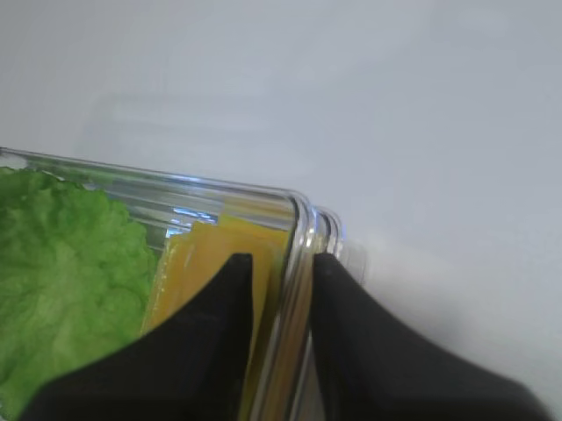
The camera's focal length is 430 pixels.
Q: Camera-to-point [119, 38] range?
A: 12.5 inches
Q: Please tell me the depth of point [45, 195] as seen from the camera.
A: 9.0 inches
Q: How far off is point [119, 38] from point [513, 348]?
A: 12.3 inches
Q: What's farther from the viewpoint: point [256, 304] or point [498, 269]?
A: point [498, 269]
Q: I'm trying to figure out if point [376, 83] or point [483, 233] is closer to the camera. Which?
A: point [483, 233]
